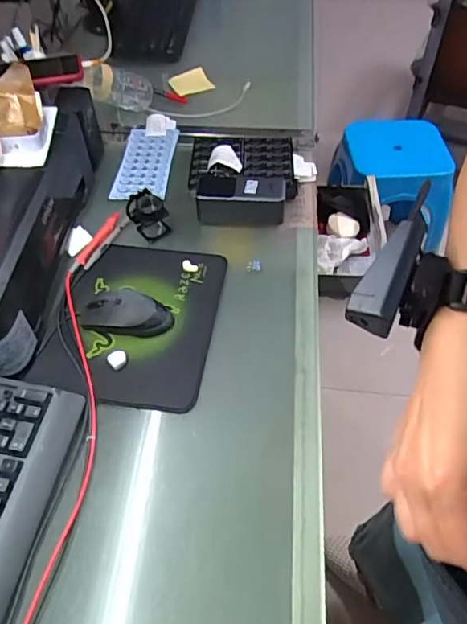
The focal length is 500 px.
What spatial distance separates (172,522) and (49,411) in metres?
0.18

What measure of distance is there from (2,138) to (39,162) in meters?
0.05

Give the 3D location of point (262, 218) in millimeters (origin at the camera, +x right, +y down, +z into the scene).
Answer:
(43, -139, 748)

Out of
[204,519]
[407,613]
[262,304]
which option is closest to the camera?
[204,519]

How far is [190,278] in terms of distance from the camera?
2.261 feet

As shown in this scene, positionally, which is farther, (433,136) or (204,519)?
(433,136)

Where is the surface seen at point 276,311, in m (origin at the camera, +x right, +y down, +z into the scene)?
(0.057, -0.001, 0.679)

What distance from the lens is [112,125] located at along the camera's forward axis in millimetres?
951

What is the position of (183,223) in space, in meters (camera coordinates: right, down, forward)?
(-0.075, -0.133, 0.760)

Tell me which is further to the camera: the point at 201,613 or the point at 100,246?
the point at 100,246

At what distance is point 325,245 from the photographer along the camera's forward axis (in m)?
0.85

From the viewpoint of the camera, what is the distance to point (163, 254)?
0.73 m

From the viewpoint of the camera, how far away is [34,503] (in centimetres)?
48.6

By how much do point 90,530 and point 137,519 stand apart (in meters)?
0.04

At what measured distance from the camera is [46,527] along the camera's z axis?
479mm

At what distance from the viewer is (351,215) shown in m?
0.90

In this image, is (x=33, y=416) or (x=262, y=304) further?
(x=262, y=304)

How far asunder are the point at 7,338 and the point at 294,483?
1.123ft

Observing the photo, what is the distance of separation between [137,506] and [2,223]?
39.6 cm

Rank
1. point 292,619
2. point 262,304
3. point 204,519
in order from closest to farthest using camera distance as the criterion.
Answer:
point 292,619 < point 204,519 < point 262,304

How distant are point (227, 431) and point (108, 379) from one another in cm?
15.2

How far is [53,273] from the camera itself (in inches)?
27.34

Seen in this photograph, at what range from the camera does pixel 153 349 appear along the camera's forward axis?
61.8 cm
